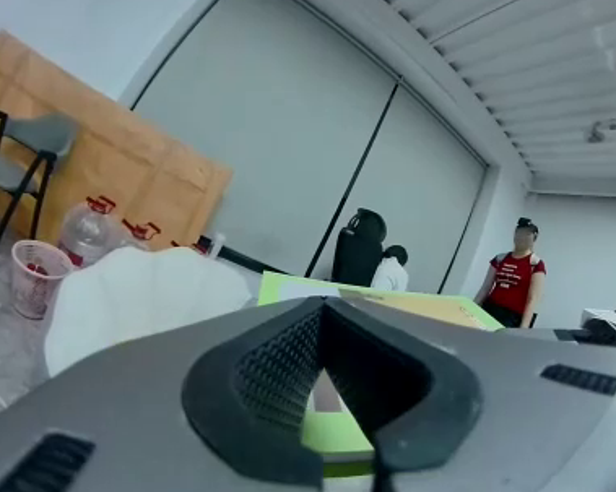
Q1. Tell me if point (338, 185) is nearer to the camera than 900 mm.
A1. No.

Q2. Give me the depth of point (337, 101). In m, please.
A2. 1.735 m from the camera.

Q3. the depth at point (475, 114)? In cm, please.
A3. 200.2 cm.

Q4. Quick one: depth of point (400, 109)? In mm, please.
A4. 1953 mm, roughly.

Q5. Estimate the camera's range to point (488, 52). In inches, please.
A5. It's about 53.1 in away.

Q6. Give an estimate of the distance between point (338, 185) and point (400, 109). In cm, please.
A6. Roughly 99.5 cm in a straight line.

